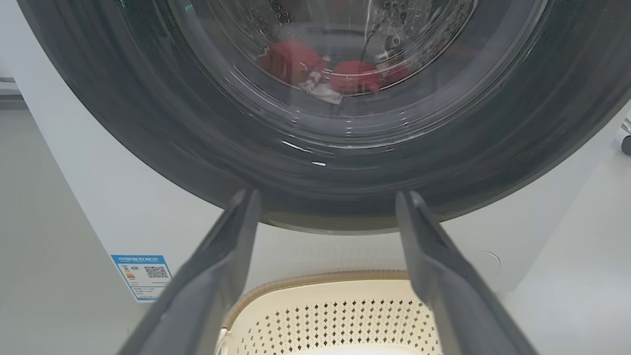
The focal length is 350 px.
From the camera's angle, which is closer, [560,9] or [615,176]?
[560,9]

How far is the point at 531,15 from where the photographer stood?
0.240 m

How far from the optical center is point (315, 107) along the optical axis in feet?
1.106

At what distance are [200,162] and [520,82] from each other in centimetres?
25.8

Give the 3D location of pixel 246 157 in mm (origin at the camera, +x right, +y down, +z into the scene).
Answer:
(-56, -17, 286)

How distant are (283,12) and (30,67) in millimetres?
204

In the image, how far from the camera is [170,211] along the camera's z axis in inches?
14.35

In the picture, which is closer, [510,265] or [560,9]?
[560,9]

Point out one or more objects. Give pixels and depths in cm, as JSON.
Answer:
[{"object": "washing machine", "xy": [95, 206], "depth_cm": 36.3}]

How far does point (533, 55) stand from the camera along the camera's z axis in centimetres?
24.1

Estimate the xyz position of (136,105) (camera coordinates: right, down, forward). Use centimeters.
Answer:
(-12.9, -5.2, 24.9)

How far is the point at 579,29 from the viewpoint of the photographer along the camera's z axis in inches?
8.53

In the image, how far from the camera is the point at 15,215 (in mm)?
634

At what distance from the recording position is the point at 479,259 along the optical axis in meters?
0.436

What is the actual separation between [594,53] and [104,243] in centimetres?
49.8

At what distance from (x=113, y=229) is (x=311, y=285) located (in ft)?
0.733

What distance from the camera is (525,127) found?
0.853 ft

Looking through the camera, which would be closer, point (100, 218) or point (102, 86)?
point (102, 86)
